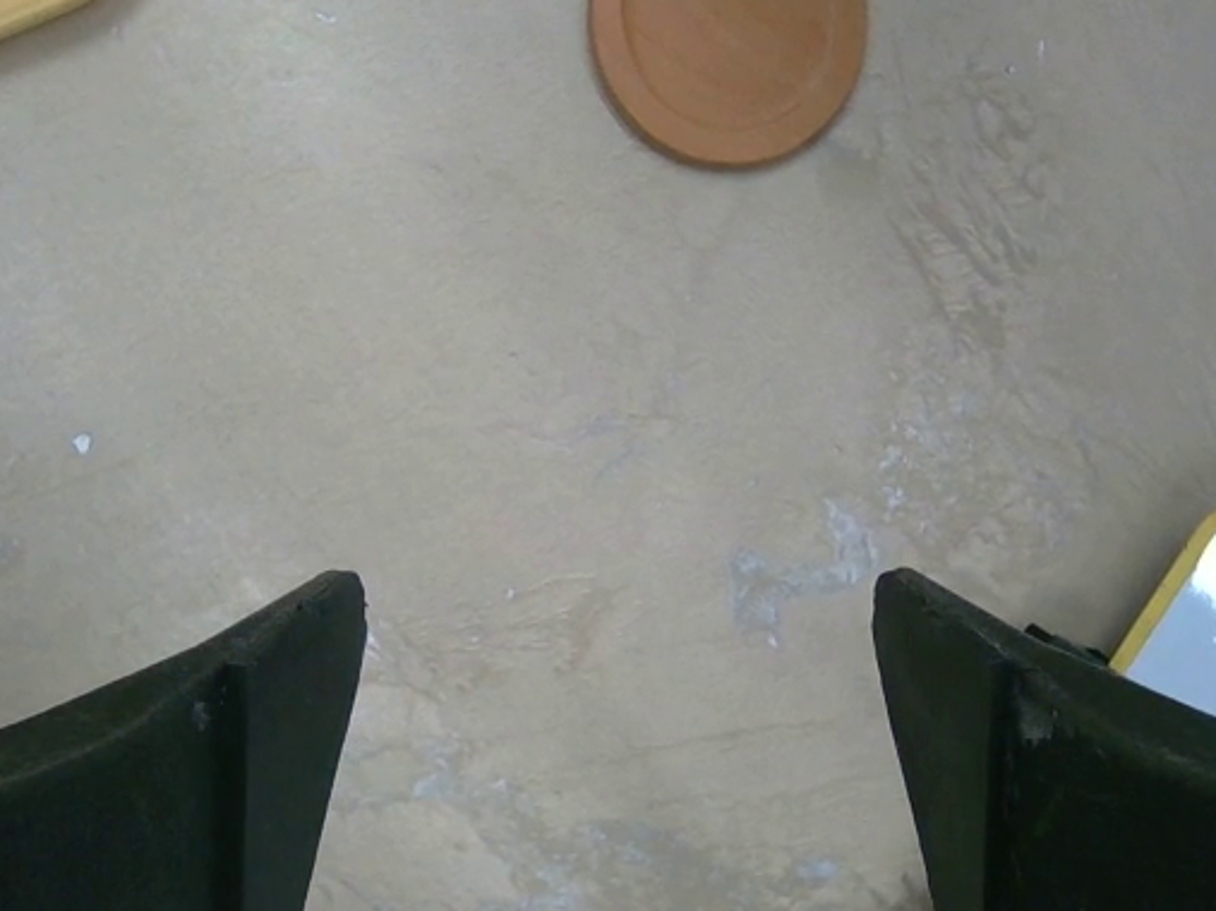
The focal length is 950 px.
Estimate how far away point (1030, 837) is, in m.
0.092
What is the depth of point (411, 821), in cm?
33.2
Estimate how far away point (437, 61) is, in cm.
29.2
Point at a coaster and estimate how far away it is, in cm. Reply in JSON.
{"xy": [723, 1], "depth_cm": 29.5}
